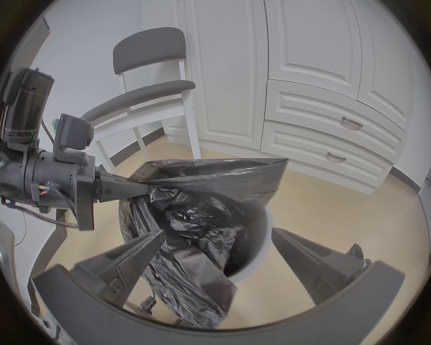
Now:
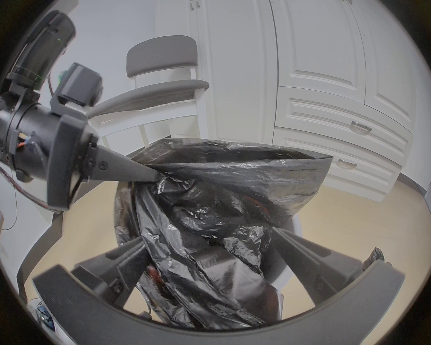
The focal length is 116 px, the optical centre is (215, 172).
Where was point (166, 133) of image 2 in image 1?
[158, 126]
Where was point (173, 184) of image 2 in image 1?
[162, 194]
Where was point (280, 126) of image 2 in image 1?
[269, 119]
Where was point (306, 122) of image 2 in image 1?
[296, 116]
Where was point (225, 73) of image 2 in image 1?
[215, 66]
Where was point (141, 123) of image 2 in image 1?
[132, 126]
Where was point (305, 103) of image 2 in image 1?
[295, 97]
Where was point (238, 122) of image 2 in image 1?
[228, 115]
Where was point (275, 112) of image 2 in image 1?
[265, 105]
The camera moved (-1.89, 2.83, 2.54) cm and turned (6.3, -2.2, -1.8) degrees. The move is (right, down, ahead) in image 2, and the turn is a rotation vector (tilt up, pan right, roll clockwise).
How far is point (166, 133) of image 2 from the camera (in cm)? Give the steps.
Match in image 1: (158, 126)
Lens distortion: too large to triangulate
Estimated depth ≈ 111.2 cm
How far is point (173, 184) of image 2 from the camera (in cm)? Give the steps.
Match in image 1: (162, 194)
Lens distortion: small
Corrected for the turn = (162, 194) rotated by (-6.3, 2.2, 1.8) degrees = (165, 205)
Disparity in y = 205 − 184 = 21 px
Pixels from centre = 205 − 172 = 33 px
Depth = (focal length × move down − pixels from centre × move ahead) / disparity = (116 × 2.83 − 33 × 2.54) / 21 = (328.28 − 83.82) / 21 = 244.46 / 21 = 11.6 cm
